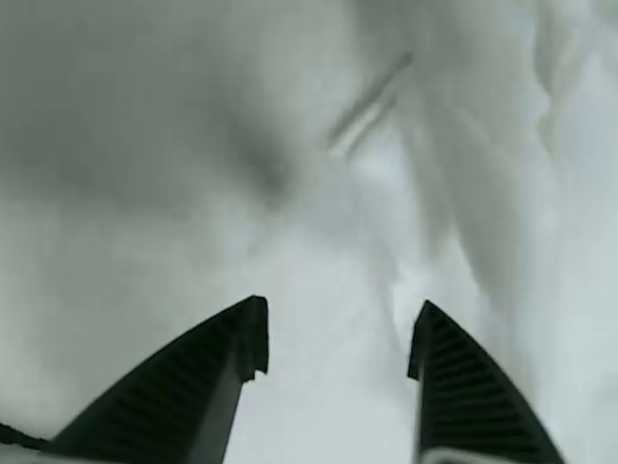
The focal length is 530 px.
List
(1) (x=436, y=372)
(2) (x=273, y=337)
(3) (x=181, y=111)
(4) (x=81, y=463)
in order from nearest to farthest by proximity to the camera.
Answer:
(4) (x=81, y=463) → (1) (x=436, y=372) → (3) (x=181, y=111) → (2) (x=273, y=337)

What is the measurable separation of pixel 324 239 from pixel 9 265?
9.1 centimetres

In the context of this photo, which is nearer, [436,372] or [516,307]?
[436,372]

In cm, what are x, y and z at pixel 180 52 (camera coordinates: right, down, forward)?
(-2.9, -4.1, 12.0)

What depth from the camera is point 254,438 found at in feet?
0.585

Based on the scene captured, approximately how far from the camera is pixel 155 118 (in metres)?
0.128

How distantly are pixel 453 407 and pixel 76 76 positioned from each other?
0.358ft

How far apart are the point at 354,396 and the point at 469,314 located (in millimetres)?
45

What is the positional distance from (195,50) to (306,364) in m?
0.095

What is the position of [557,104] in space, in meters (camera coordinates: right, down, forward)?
(0.056, -0.029, 0.121)

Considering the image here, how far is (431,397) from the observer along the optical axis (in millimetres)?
95

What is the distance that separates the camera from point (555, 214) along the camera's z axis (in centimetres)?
13.4

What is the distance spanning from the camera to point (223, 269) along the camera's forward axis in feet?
0.482

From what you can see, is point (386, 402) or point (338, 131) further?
point (386, 402)

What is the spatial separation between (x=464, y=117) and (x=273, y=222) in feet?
0.175

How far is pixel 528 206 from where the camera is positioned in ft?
0.436

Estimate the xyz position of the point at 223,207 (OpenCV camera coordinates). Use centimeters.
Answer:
(-2.2, -0.6, 13.8)

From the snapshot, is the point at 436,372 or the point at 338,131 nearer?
the point at 436,372

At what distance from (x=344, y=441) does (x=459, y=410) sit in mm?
93

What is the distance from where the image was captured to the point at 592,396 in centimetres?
16.0

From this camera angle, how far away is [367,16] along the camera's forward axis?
0.375 feet

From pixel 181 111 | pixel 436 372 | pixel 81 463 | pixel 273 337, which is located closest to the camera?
pixel 81 463

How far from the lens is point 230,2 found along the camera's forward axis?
0.377ft
